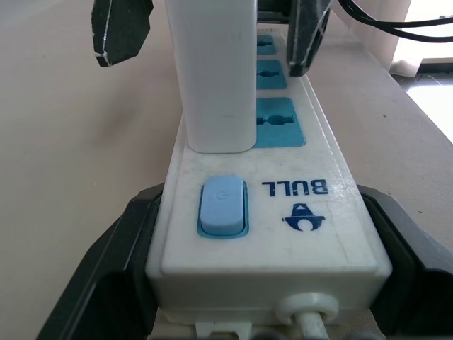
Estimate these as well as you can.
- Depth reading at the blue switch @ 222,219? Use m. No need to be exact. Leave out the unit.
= 0.07
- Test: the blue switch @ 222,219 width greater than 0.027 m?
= no
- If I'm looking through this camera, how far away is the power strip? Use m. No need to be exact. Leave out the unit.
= 0.06
